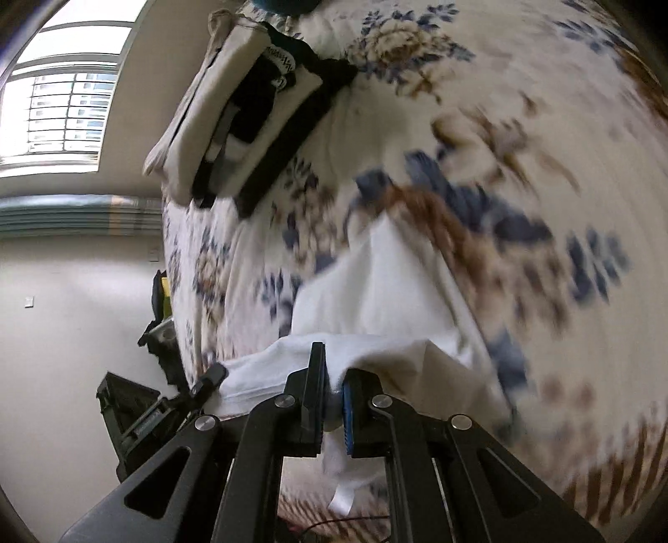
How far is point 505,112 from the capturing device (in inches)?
6.64

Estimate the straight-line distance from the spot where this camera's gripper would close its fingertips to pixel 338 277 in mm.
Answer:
161

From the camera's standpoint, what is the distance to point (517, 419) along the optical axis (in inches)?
6.48

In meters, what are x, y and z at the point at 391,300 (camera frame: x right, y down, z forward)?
(0.058, 0.017, 0.245)

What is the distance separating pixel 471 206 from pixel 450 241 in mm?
41

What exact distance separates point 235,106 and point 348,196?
213 mm

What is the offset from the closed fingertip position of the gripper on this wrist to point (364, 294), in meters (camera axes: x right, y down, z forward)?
(0.033, -0.024, 0.136)

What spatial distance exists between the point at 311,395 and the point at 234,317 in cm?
46.9

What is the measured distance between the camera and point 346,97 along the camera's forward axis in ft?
1.012

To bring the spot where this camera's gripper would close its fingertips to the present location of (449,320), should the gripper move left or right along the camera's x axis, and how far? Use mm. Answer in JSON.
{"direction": "right", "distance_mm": 105}

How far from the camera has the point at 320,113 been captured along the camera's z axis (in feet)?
1.099

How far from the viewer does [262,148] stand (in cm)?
35.9

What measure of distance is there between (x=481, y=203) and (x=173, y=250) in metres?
1.055

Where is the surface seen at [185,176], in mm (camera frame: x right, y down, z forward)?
(-242, -176, 350)

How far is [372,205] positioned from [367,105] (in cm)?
15.1

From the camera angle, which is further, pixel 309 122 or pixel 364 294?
pixel 309 122

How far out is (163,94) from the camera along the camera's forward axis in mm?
901

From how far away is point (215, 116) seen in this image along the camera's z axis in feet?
0.924

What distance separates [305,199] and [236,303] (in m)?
0.267

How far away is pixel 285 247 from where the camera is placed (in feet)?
1.284

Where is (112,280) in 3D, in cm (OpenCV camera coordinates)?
(-197.2, -2.3, 167.2)

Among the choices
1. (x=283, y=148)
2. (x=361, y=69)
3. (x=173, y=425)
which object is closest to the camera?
(x=173, y=425)

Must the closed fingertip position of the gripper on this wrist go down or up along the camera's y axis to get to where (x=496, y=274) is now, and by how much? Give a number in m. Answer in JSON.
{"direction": "up", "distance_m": 0.044}

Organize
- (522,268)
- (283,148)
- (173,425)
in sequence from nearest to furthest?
1. (522,268)
2. (173,425)
3. (283,148)

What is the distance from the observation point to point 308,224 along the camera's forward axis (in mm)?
356

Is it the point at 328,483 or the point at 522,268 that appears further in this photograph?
the point at 328,483

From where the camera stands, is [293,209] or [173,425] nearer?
[173,425]
